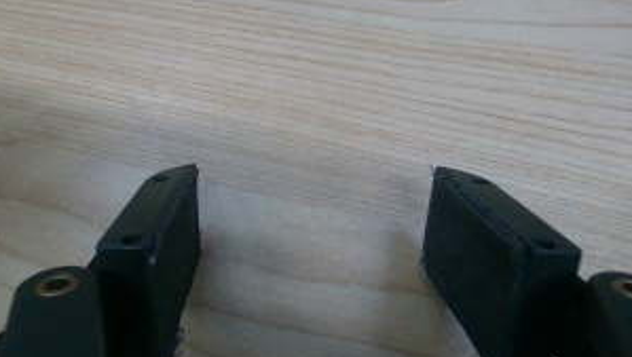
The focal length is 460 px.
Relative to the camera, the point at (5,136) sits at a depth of 4.6in.
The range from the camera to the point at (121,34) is 5.5in.
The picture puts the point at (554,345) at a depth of 2.8in.
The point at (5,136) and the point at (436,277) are 4.6in apart.
